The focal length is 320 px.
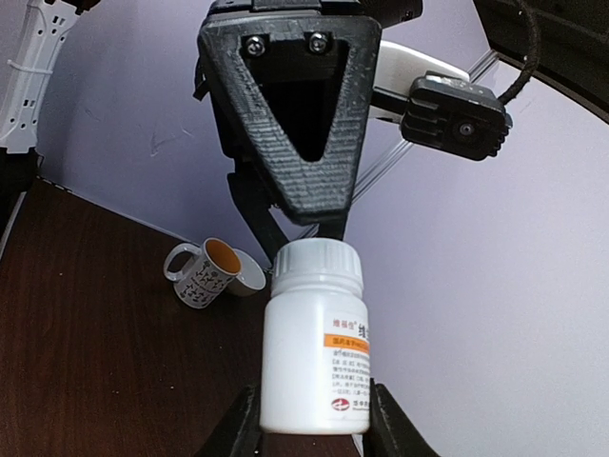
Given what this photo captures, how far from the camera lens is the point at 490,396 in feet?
1.703

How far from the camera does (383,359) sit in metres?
0.696

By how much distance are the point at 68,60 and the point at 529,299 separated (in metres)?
1.002

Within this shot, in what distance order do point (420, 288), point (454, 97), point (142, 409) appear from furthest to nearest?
point (420, 288), point (142, 409), point (454, 97)

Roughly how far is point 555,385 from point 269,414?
0.666 m

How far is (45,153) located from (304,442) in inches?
30.42

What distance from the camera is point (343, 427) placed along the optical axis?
0.067 metres

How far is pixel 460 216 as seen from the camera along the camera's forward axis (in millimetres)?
715

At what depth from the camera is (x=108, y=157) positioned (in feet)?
1.893

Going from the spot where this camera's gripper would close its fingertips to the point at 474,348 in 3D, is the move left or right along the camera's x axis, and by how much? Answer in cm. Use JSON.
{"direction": "right", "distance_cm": 34.4}

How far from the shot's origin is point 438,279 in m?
0.695

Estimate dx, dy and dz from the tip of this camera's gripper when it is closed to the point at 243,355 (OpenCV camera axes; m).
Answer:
(-0.132, 0.201, 0.504)

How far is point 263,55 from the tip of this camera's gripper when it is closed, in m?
0.112

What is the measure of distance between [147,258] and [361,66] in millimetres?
603

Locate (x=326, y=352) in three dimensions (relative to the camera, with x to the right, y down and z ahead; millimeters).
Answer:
(4, 31, 76)

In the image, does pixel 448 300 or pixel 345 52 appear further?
pixel 448 300

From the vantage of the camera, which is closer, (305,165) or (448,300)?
(305,165)

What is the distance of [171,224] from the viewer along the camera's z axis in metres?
0.755

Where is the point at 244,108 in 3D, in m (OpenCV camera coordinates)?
(-0.019, -0.034, 0.089)

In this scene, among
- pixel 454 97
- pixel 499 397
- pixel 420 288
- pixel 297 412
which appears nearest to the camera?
pixel 297 412

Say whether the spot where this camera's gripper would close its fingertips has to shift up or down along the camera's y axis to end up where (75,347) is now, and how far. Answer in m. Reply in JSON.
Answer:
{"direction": "down", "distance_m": 0.112}

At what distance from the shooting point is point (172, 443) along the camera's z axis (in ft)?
1.142

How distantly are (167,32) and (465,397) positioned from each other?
91.1 centimetres

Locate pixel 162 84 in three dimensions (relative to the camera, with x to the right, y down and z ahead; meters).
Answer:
(-0.280, -0.270, 0.532)

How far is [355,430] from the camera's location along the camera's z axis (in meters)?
0.069

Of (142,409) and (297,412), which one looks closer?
(297,412)

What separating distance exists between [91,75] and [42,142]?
0.177 meters
